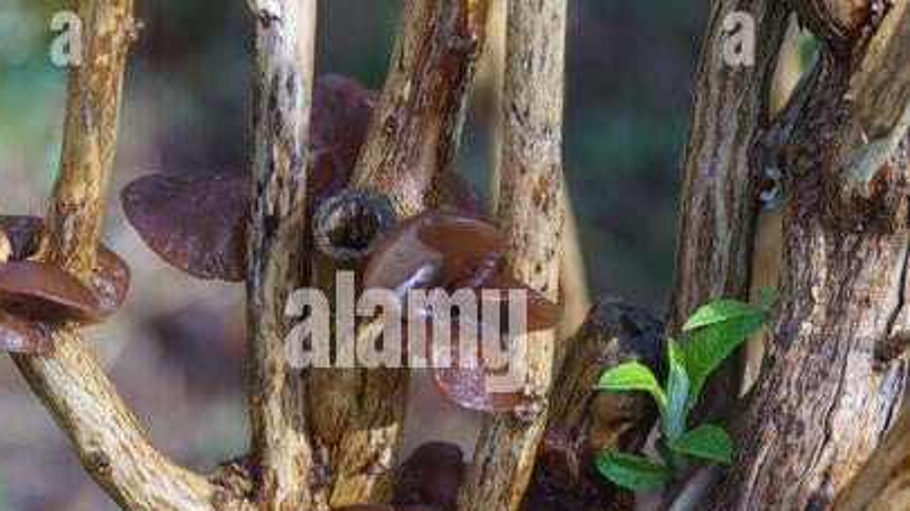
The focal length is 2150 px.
What's the overall length of the small green leaf cluster @ (682,395)? Answer: 5.8 centimetres
Give me the depth of the small green leaf cluster @ (682,395). Answer: 52.7 centimetres
